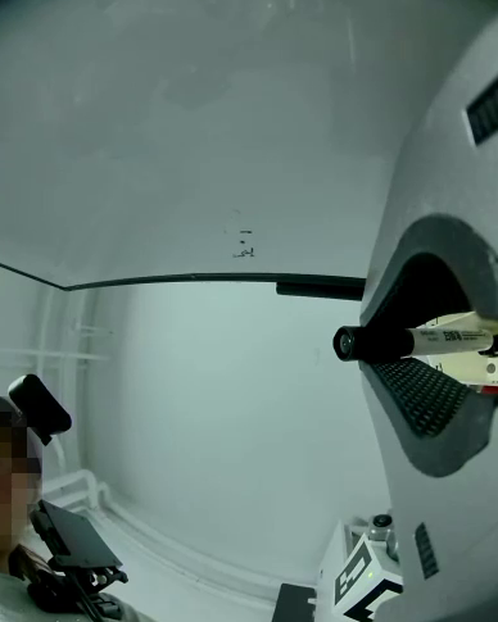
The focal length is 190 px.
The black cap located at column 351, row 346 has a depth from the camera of 0.090 m.
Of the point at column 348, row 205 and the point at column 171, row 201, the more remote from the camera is the point at column 171, row 201.
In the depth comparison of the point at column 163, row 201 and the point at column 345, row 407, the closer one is the point at column 163, row 201.
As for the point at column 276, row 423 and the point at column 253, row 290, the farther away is the point at column 253, row 290.
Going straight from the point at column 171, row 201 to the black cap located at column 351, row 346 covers 0.166 m.
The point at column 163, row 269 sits 0.279 m from the camera.
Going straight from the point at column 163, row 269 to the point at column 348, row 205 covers 0.249 m.
